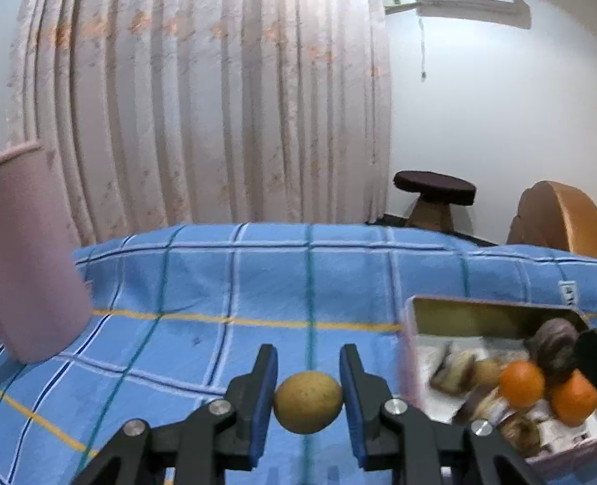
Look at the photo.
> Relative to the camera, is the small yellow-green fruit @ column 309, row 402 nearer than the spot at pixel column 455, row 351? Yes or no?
Yes
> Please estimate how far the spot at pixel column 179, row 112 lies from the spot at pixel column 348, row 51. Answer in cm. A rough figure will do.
It comes to 130 centimeters.
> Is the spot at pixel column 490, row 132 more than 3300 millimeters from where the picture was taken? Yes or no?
No
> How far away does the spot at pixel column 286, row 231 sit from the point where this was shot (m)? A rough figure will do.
The spot at pixel column 286, row 231 sits about 0.30 meters away.
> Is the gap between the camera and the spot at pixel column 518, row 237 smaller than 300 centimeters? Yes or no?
Yes
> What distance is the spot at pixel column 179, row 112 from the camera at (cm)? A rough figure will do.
92 centimeters, roughly.
